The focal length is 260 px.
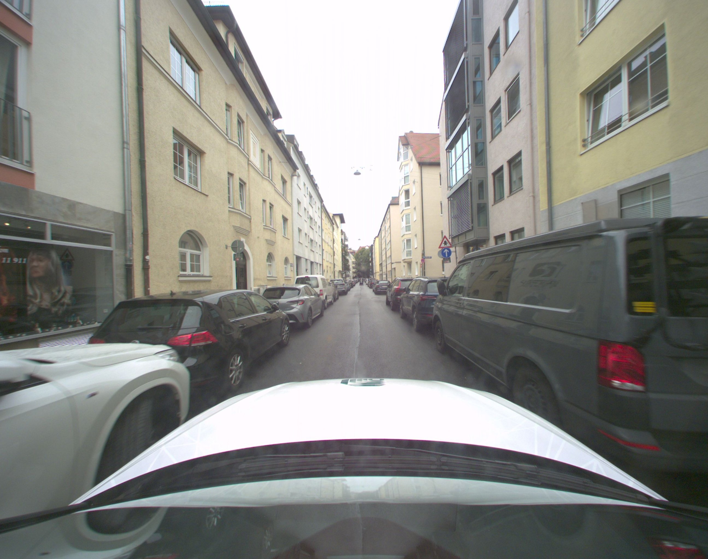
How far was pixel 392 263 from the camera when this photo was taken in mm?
47471

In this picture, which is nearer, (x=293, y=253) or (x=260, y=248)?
(x=260, y=248)

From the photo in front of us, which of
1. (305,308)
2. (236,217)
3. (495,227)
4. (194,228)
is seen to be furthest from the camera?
(236,217)

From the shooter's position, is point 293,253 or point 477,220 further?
point 293,253

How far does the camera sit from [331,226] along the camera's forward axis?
5645cm

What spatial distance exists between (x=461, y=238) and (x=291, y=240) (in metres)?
14.9

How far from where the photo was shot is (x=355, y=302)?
16.8m

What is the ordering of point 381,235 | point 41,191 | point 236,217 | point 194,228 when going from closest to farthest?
1. point 41,191
2. point 194,228
3. point 236,217
4. point 381,235

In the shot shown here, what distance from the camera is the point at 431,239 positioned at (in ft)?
82.3

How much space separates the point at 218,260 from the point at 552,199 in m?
12.1

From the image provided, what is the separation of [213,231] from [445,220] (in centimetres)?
1351

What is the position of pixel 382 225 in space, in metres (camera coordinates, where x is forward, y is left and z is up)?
(65.20, -5.87, 12.71)

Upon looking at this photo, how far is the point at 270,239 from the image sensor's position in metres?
17.1

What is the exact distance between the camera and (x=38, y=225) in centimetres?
553

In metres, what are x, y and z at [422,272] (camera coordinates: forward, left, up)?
(24.33, -5.81, 0.50)

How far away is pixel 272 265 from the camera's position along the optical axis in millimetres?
18568

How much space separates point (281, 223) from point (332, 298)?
26.0ft

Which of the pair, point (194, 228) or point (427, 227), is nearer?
point (194, 228)

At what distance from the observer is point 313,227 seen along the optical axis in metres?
33.7

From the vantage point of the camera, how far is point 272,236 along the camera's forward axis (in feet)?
57.6

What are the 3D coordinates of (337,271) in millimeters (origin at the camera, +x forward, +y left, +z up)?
(67869, 5478, 1735)

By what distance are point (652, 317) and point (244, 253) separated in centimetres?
1463

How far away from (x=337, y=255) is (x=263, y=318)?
211 ft
